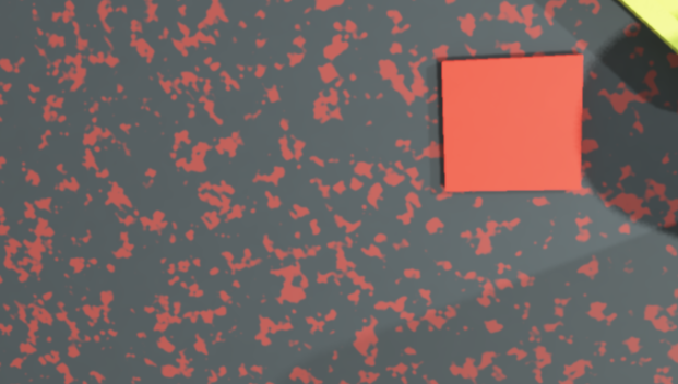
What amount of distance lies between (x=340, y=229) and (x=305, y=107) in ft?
0.18

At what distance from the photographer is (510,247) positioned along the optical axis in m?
0.32

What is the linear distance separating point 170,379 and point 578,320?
192mm

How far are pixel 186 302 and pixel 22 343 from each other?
3.66 inches

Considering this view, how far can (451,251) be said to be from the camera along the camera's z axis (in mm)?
325

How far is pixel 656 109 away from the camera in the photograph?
29.5cm

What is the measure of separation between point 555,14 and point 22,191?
248 mm

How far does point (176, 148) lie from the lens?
0.33 metres

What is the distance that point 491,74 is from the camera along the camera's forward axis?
29.8cm

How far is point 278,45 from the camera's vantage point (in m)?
0.31

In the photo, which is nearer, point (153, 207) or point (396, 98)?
point (396, 98)

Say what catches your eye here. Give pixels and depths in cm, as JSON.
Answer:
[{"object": "tile", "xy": [512, 122], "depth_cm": 30.2}]

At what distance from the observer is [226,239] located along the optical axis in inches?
13.46

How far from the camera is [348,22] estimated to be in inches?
12.02

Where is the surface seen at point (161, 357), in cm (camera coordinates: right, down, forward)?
(-8.6, 8.0, 36.6)

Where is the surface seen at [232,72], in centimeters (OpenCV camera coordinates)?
(-4.5, -5.0, 32.0)
